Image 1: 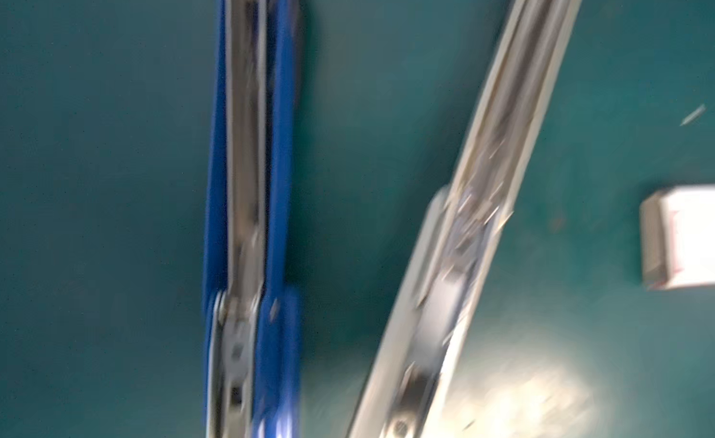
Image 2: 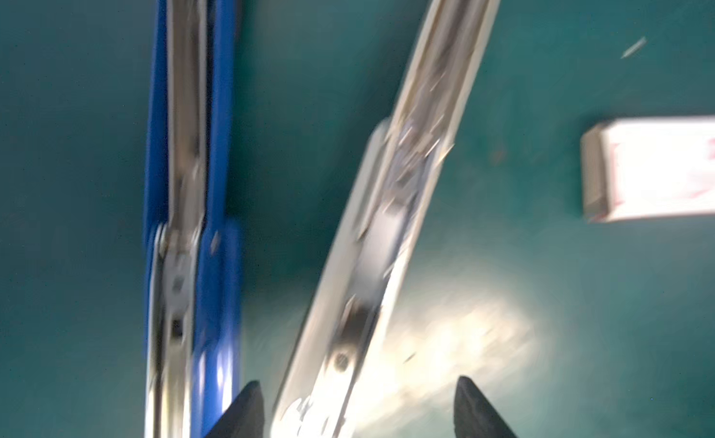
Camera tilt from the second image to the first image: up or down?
Up

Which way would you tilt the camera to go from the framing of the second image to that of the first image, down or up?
Up

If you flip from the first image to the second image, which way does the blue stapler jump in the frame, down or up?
Up

